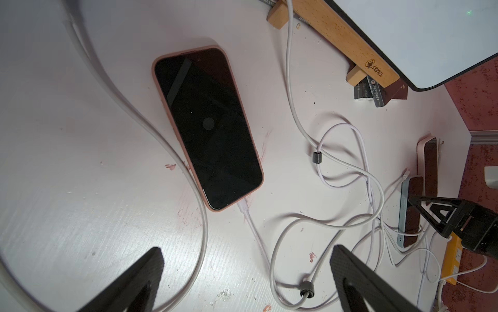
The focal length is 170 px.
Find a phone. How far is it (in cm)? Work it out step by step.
Location: (192, 76)
Opposite edges: (177, 138), (244, 113)
Size in the image = sqrt((244 - 177)^2 + (138 - 113)^2) = 72 px
Actual size: about 7.4 cm
Distance from the camera = focal length * actual size / size in the image = 170 * 7.4 / 72 = 17.5 cm
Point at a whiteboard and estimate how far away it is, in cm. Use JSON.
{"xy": [434, 38], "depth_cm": 21.2}
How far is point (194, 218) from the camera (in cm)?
18.6
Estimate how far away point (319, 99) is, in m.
0.26
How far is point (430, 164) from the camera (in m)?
0.42
